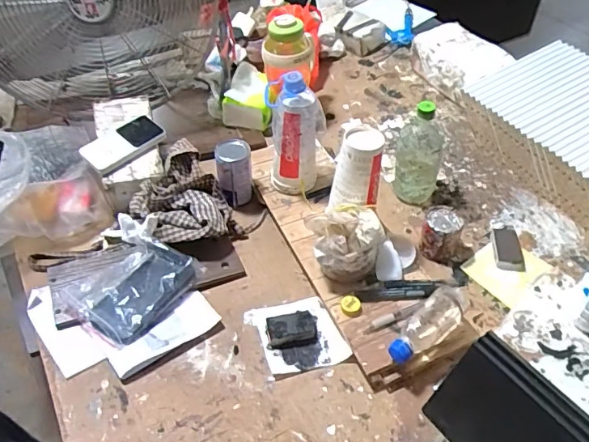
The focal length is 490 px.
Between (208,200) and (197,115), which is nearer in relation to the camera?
(208,200)

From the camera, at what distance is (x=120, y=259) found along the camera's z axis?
2.817 feet

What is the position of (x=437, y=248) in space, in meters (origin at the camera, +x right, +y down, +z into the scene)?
(0.252, 0.048, 0.865)

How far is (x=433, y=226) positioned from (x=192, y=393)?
0.480 meters

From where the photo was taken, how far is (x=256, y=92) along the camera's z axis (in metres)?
1.204

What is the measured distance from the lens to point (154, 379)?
27.92 inches

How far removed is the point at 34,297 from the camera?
79.6cm

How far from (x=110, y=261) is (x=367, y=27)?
0.989 meters

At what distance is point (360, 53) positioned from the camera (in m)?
1.424

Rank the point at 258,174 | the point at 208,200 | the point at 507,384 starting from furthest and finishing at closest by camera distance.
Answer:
the point at 258,174
the point at 208,200
the point at 507,384

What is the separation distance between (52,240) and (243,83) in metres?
0.585

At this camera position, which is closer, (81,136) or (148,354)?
(148,354)

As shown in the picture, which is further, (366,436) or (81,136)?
(81,136)

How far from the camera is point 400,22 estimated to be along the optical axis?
1.717 metres

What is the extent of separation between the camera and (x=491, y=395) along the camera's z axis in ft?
2.053

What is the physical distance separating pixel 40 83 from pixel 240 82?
1.715 feet

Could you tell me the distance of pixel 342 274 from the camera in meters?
0.813

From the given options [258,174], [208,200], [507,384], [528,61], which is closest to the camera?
[507,384]

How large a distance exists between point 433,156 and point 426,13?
0.849m

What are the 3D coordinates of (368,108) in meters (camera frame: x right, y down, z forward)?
(0.189, -0.289, 1.256)

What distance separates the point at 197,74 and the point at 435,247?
2.603ft

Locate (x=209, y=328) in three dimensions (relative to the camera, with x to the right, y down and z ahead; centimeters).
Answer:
(-13.4, 16.9, 77.3)

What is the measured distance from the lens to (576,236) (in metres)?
0.933
